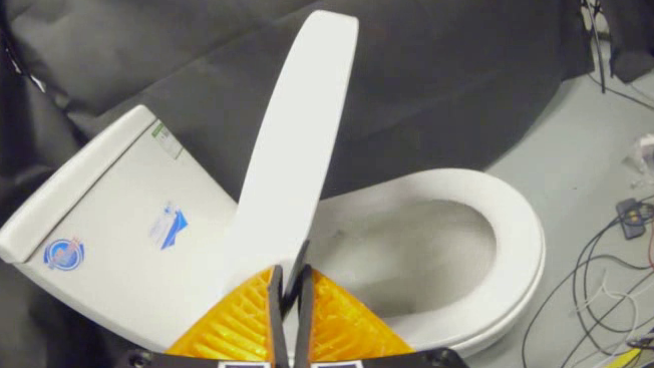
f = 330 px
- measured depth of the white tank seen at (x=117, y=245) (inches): 12.3
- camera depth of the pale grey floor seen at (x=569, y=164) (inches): 29.7
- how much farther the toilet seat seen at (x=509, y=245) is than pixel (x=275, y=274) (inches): 7.4
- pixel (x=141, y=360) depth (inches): 2.6
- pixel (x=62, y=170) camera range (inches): 11.5
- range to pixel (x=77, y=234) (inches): 10.7
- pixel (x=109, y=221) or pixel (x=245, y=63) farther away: pixel (x=245, y=63)
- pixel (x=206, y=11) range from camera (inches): 20.8
